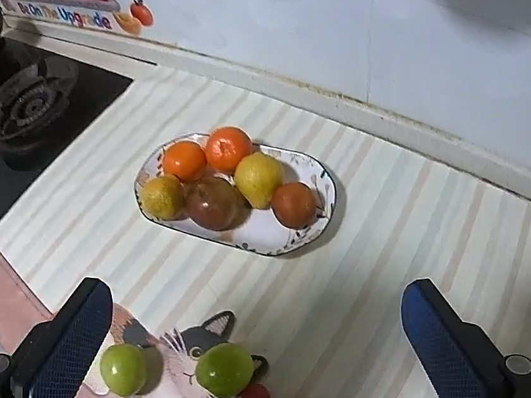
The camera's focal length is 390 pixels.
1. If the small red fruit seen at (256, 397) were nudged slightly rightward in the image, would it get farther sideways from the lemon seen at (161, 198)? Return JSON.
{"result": "yes"}
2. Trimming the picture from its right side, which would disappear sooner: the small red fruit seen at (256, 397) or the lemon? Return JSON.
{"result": "the small red fruit"}
